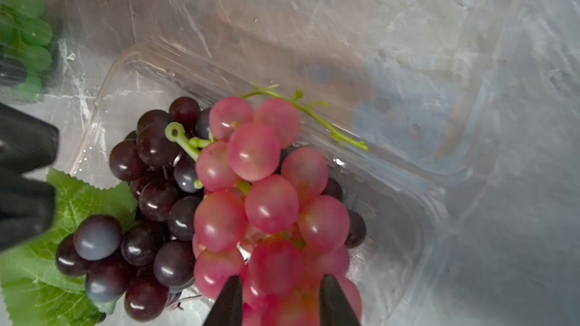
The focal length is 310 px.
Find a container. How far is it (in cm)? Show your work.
Pixel: (361, 8)
Opposite edges: (152, 39), (474, 159)
Apparent size = √((474 - 152)² + (159 - 39)²) = 344 px
Physical size ≈ 22.0 cm
Depth = focal length · physical size / apparent size = 310 · 22.0 / 344 = 19.8 cm
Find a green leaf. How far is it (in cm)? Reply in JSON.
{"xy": [50, 309], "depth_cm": 14.3}
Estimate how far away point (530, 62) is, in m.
0.162
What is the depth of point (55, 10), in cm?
25.7
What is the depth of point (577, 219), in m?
0.148
